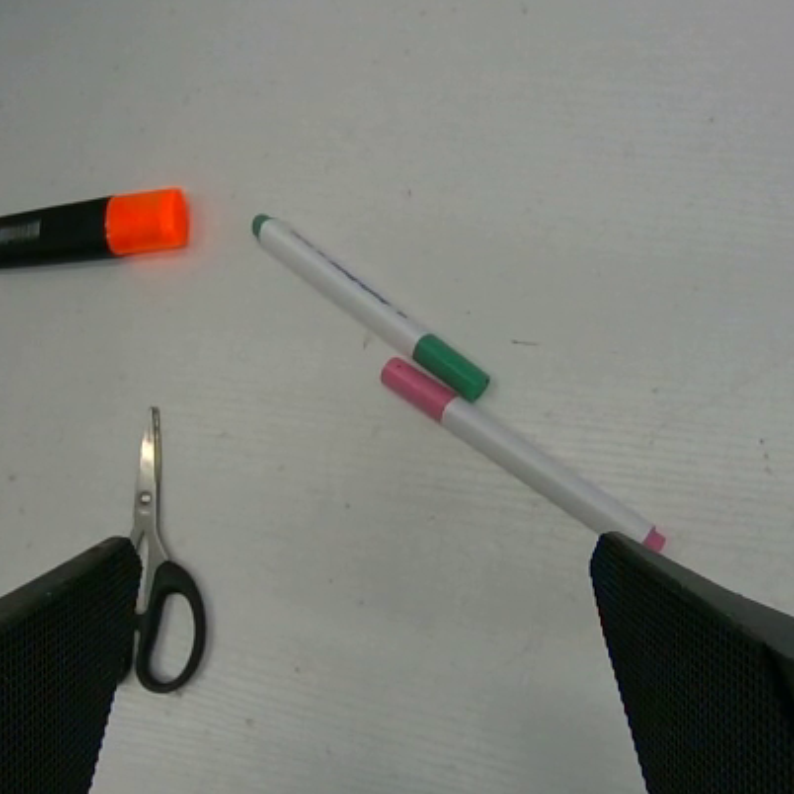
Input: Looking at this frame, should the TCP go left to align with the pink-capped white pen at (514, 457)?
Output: no
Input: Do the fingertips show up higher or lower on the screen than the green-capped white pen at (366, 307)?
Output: The fingertips are lower in the picture.
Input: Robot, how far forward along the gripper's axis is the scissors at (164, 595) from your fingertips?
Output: About 7.3 centimeters along the axis.
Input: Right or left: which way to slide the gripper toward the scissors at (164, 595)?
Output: Going by the photo, left.
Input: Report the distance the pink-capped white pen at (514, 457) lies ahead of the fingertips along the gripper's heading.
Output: The pink-capped white pen at (514, 457): 10.2 centimeters.
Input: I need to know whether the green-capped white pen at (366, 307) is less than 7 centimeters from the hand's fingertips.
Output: no
